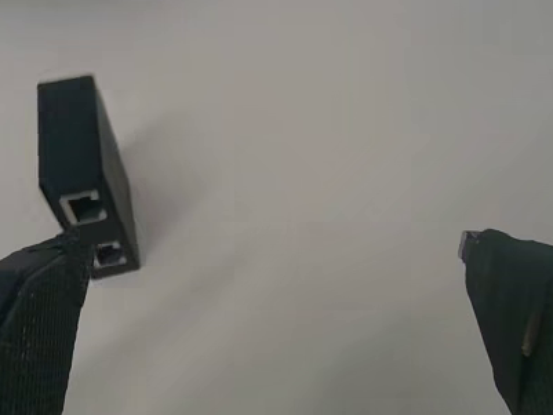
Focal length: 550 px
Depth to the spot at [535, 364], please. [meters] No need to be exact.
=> Estimated at 0.08 m.
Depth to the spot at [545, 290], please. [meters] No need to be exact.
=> Estimated at 0.08 m.
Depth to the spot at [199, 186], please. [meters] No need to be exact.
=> Estimated at 0.20 m.
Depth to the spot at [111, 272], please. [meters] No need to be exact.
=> Estimated at 0.18 m.
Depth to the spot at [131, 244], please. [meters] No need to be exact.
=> Estimated at 0.17 m.
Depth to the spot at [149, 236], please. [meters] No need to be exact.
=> Estimated at 0.19 m.
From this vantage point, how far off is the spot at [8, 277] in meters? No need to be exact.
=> I'd estimate 0.07 m.
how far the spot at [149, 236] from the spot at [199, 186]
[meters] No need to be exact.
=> My estimate is 0.03 m.
